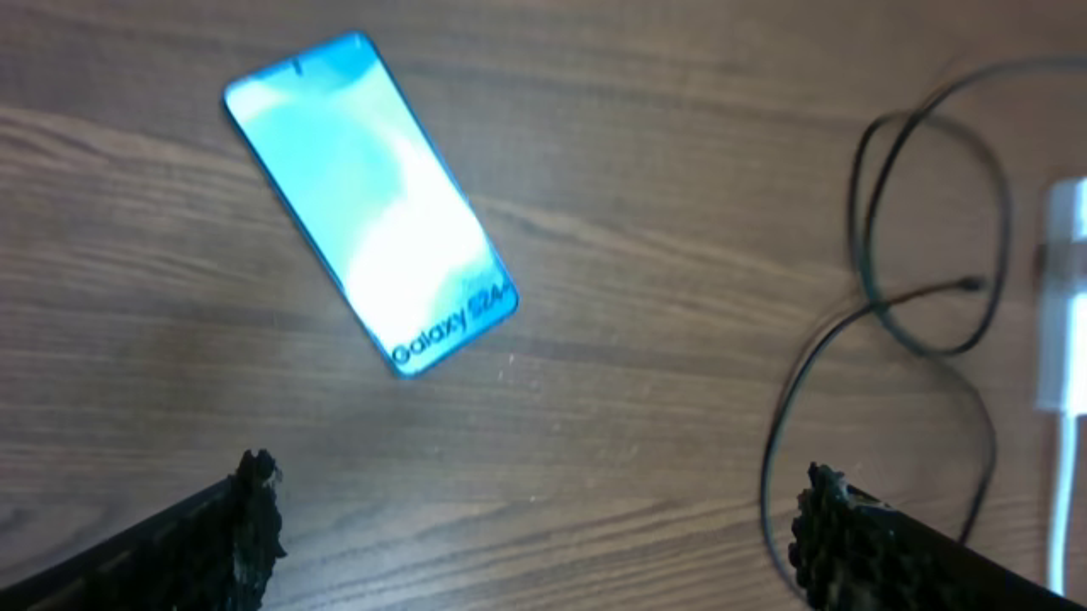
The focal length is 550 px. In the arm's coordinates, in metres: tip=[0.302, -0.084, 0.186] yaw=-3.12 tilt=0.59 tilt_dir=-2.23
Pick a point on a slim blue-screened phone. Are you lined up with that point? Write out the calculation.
Slim blue-screened phone: at (376, 201)
Going straight down, the gripper lands at: (393, 370)
Gap right in the picture ≈ -0.009 m
Gap up in the picture ≈ 0.083 m
Picture right, in the arm's axes = (cos(yaw), sin(yaw)) = (cos(-3.12), sin(-3.12)) = (-1.000, -0.022)
Picture up, in the arm's axes = (-sin(yaw), cos(yaw)) = (0.022, -1.000)
Move = gap right × picture right + gap up × picture up = -0.009 × (-1.000, -0.022) + 0.083 × (0.022, -1.000) = (0.011, -0.083) m
New position = tip + move = (0.302, -0.084) + (0.011, -0.083) = (0.313, -0.167) m
Distance to move = √(0.011² + (-0.083)²) = 0.084 m
Lined up (within 0.02 m)? 0.084 ≥ 0.02, so no
